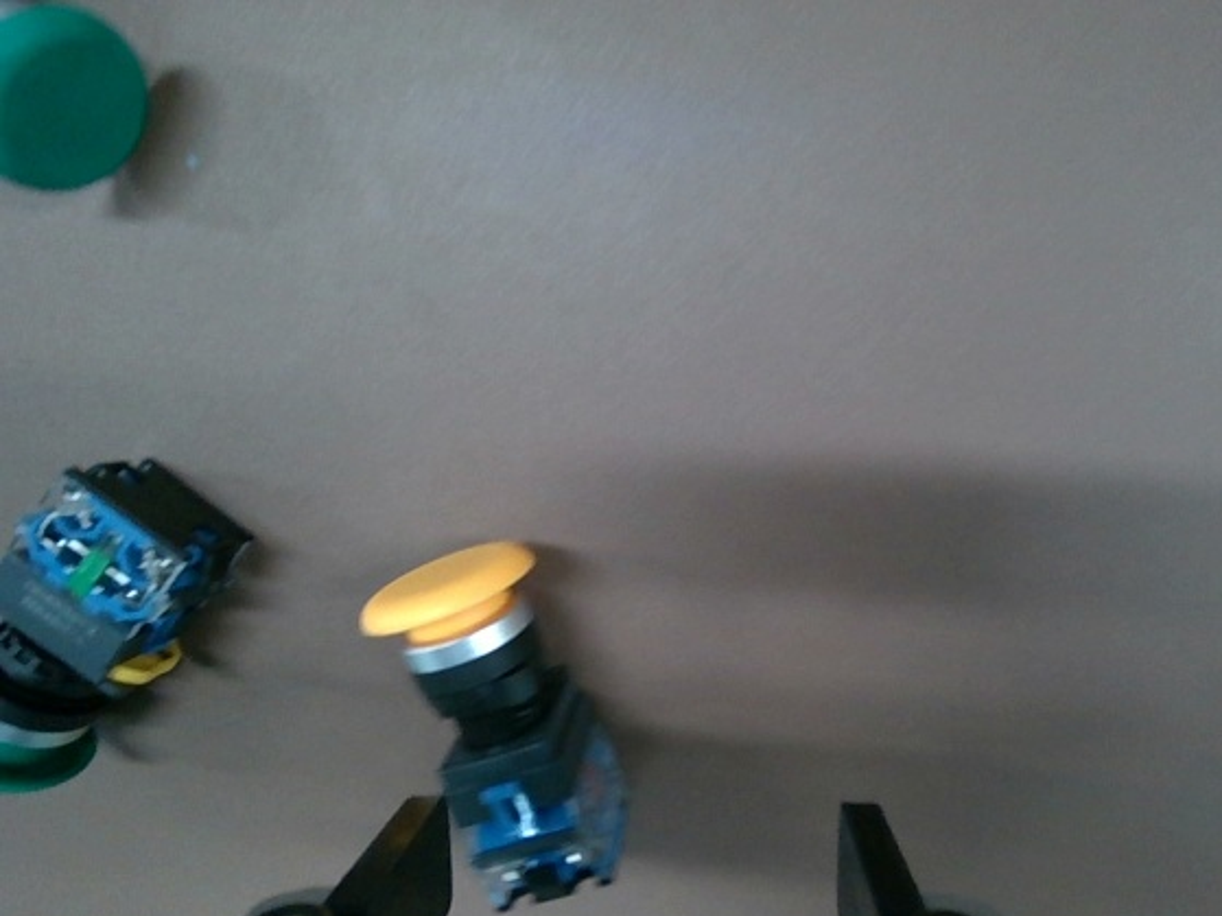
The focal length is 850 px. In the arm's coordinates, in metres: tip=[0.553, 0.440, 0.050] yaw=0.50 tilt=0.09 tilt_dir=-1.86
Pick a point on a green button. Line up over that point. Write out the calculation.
Green button: at (71, 75)
Where the gripper would land: (674, 723)
Error right in the image ~ -0.115 m
Error up in the image ~ 0.150 m
Image right, in the arm's axes = (cos(yaw), sin(yaw)) = (cos(0.50), sin(0.50)) = (0.878, 0.479)
Image up, in the arm's axes = (-sin(yaw), cos(yaw)) = (-0.479, 0.878)
Move = error right * image right + error up * image up = -0.115 * (0.878, 0.479) + 0.150 * (-0.479, 0.878) = (-0.173, 0.077) m
Target = tip + move = (0.553, 0.440) + (-0.173, 0.077) = (0.380, 0.517) m
Distance to move = sqrt((-0.173)**2 + 0.077**2) = 0.189 m
Lined up to begin with (within 0.02 m)? 0.189 >= 0.02, so no
